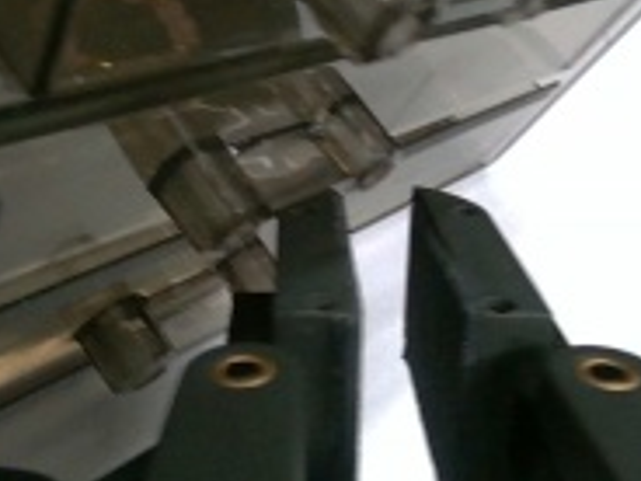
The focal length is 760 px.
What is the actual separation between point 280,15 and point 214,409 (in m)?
0.036

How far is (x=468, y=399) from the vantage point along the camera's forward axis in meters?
0.076

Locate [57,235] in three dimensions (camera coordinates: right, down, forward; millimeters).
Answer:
(-24, -1, 68)

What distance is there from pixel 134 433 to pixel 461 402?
0.060m

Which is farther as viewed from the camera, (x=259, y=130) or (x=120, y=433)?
(x=120, y=433)

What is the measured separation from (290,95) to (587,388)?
38mm

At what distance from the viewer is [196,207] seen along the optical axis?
7.2cm

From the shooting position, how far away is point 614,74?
291 mm

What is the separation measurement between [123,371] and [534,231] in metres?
0.147

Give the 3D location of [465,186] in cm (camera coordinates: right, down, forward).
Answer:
(3.9, -1.5, 20.6)

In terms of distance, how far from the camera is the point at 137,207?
75mm

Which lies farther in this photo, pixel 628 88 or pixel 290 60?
pixel 628 88

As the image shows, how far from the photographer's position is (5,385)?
92 mm

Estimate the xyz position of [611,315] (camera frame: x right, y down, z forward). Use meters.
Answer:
(0.079, 0.020, 0.208)

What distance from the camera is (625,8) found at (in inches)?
6.12

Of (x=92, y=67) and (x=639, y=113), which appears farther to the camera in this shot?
(x=639, y=113)

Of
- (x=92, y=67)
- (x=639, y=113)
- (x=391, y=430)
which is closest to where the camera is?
(x=92, y=67)

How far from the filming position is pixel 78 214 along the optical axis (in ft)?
0.221

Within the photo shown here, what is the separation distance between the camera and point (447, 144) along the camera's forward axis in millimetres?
157

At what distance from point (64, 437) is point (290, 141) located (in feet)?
0.179

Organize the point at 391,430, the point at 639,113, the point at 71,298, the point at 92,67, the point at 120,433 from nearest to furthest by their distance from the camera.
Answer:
the point at 92,67 < the point at 71,298 < the point at 120,433 < the point at 391,430 < the point at 639,113

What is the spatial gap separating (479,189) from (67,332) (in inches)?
5.57

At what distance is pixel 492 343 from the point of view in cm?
7.5
